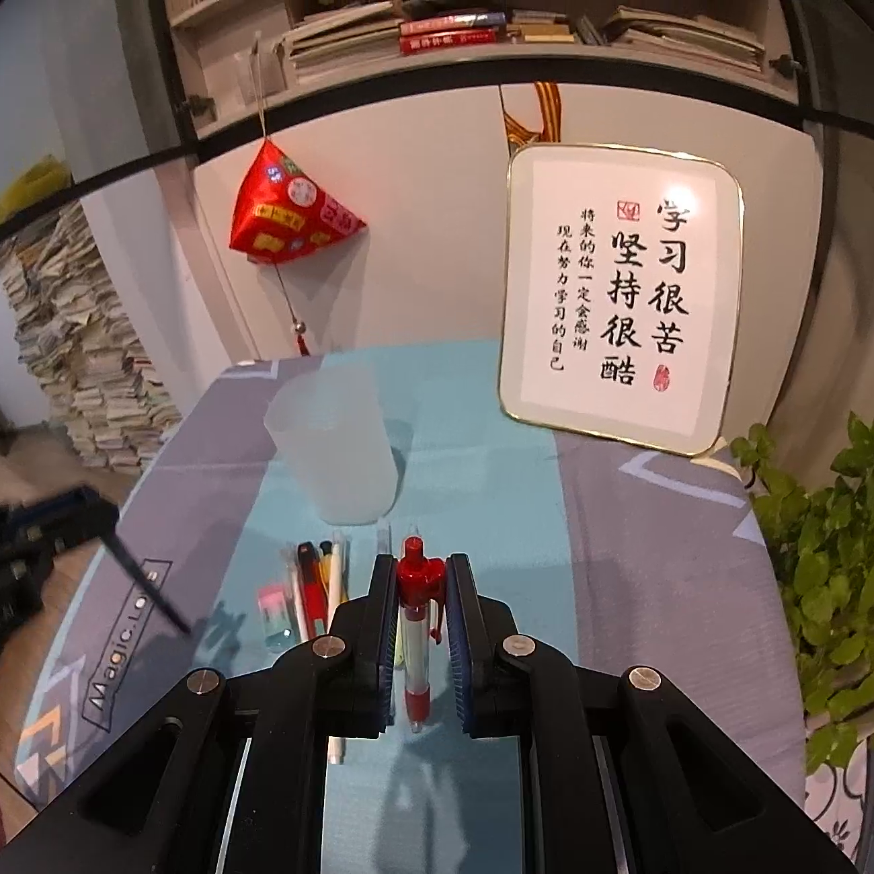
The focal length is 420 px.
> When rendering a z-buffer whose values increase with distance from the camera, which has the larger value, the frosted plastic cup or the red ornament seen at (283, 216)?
the red ornament
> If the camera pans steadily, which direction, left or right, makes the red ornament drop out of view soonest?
right
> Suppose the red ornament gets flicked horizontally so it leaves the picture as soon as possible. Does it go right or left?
left
